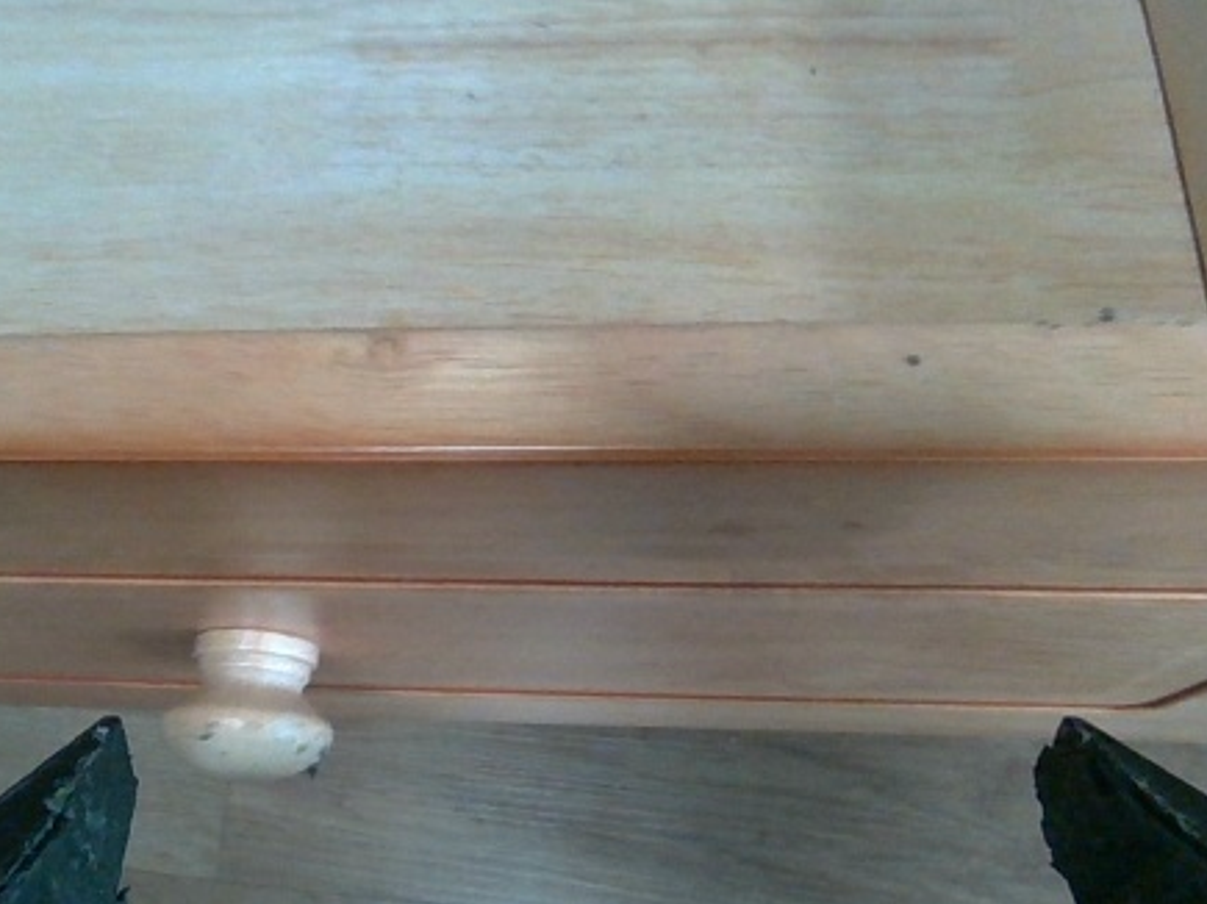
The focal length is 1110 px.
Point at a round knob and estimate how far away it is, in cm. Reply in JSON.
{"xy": [248, 727], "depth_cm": 15.8}
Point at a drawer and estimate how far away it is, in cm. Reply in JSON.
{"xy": [847, 644], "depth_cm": 15.3}
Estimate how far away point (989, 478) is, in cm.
9.9
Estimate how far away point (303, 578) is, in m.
0.139
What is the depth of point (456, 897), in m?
0.463
